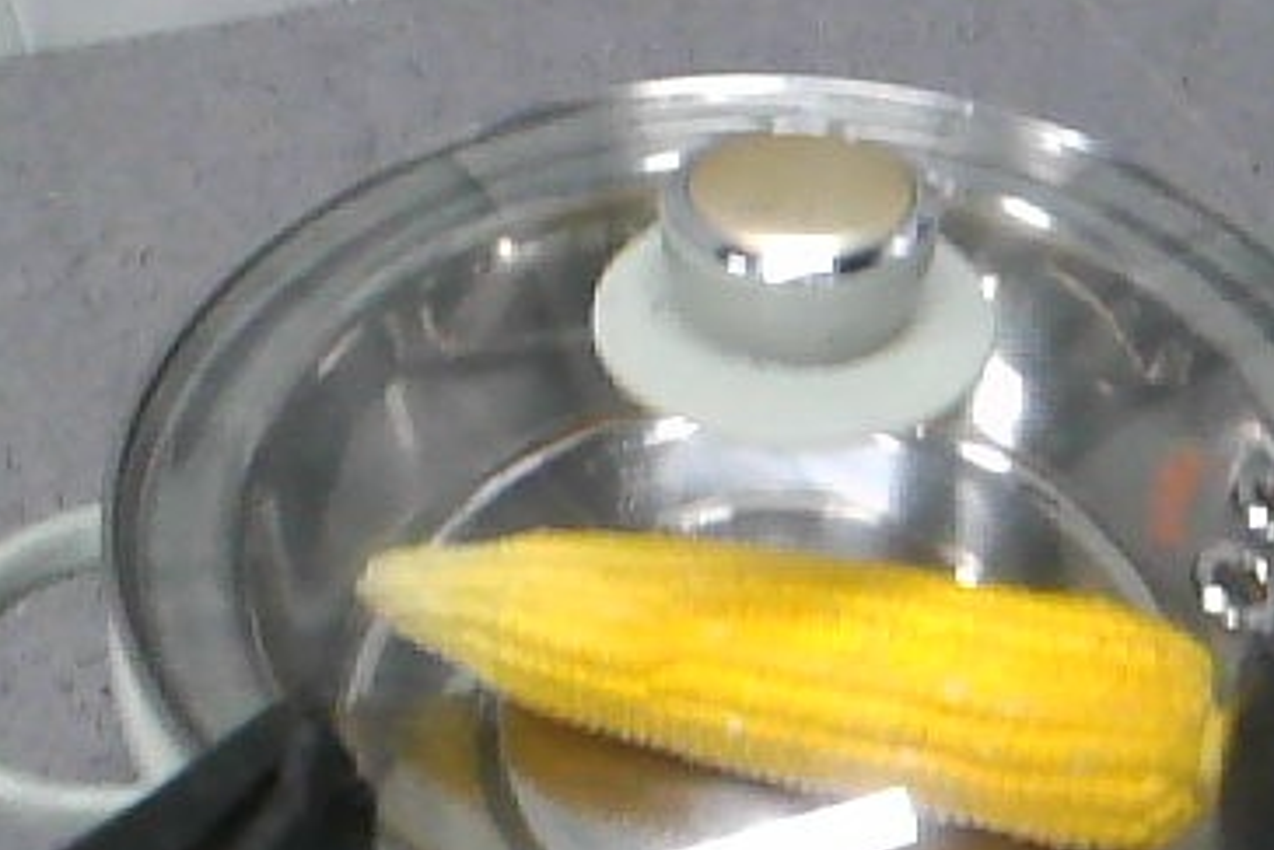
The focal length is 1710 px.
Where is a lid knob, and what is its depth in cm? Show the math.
Position in the image: (799, 243)
Edge pixels: (663, 248), (929, 248)
Size in the image = 929 - 663 = 266 px
Actual size ~ 4.3 cm
Distance from the camera = focal length * actual size / size in the image = 1710 * 4.3 / 266 = 27.6 cm
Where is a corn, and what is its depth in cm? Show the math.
Position in the image: (1055, 718)
Edge pixels: (767, 779), (817, 557)
Size in the image = sqrt((817 - 767)**2 + (779 - 557)**2) = 228 px
Actual size ~ 4.6 cm
Distance from the camera = focal length * actual size / size in the image = 1710 * 4.6 / 228 = 34.5 cm
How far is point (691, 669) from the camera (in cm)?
34.3
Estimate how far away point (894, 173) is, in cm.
28.5
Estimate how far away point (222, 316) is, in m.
0.333
